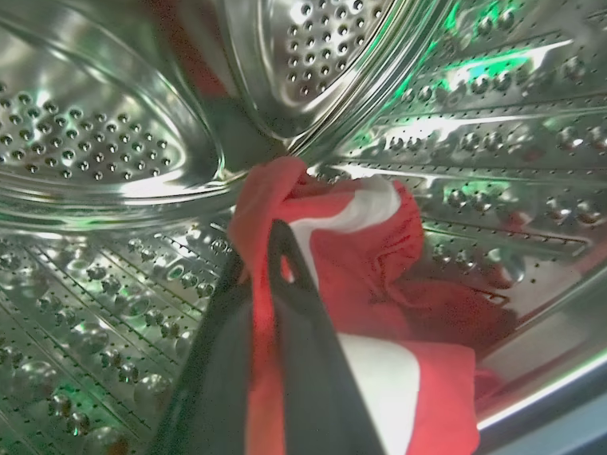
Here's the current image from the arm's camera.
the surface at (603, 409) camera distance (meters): 0.16
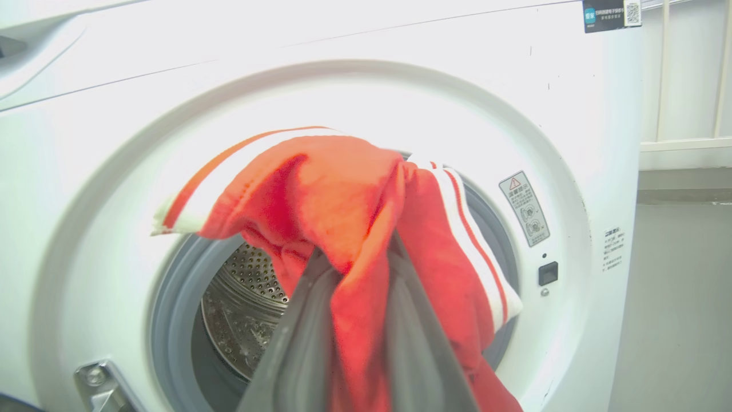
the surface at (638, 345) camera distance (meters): 0.65
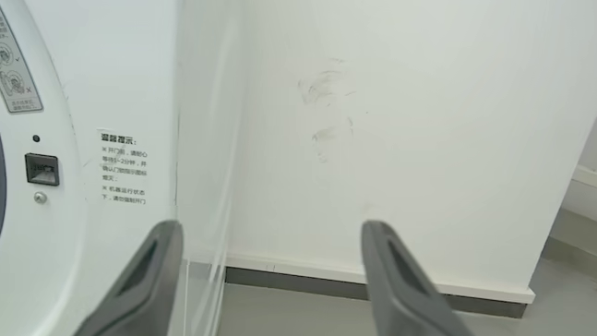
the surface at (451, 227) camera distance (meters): 0.98
